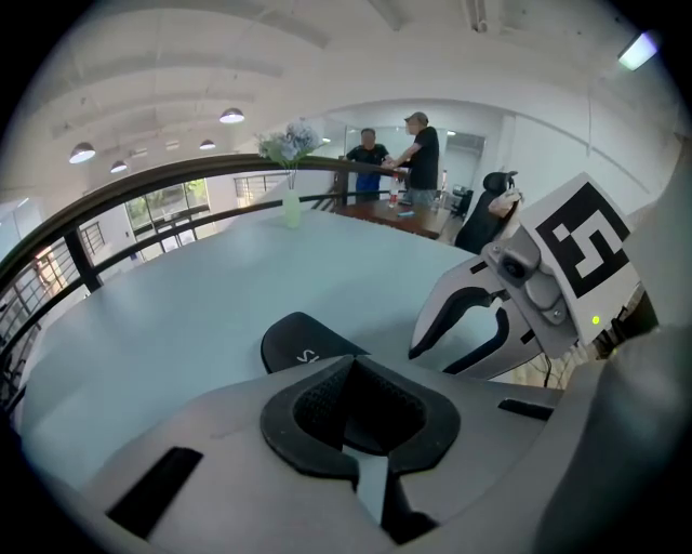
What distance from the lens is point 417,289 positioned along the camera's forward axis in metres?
0.279

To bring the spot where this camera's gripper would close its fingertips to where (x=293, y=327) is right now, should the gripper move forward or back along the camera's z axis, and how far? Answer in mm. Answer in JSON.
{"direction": "forward", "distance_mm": 28}

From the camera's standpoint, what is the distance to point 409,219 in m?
0.832

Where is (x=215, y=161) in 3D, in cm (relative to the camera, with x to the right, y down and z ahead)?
(-48.6, -40.8, 41.4)

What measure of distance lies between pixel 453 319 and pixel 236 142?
651.3 cm

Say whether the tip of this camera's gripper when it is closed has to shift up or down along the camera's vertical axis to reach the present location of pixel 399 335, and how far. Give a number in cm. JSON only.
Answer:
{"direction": "down", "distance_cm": 2.4}

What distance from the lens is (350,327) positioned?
20.6 cm

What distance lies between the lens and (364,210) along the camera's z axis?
3.080 feet

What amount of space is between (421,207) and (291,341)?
1.435 metres

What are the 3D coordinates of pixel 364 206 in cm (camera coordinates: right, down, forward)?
(9.2, -47.0, 105.8)

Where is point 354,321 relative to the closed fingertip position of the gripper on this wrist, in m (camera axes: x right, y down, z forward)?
(-0.004, 0.009, 0.104)

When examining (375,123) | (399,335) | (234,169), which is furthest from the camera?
(375,123)

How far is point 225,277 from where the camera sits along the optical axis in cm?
27.0

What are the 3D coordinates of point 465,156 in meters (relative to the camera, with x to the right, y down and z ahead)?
(3.526, -3.685, 3.773)

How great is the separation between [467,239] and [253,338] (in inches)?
50.93

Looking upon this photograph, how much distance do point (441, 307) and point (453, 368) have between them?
57mm

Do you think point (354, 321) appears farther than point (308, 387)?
Yes

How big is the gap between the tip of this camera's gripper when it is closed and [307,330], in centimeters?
5.2

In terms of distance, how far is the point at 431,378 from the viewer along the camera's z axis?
0.066m

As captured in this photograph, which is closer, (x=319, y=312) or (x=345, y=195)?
(x=319, y=312)

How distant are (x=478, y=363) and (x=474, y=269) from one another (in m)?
0.077

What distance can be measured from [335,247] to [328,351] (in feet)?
1.004

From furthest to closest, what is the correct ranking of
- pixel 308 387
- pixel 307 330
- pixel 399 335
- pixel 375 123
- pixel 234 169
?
pixel 375 123
pixel 234 169
pixel 399 335
pixel 307 330
pixel 308 387

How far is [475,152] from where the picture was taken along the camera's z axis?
11.614ft

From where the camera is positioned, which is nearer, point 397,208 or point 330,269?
point 330,269

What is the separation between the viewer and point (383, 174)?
4.560 feet

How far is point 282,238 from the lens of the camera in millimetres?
429
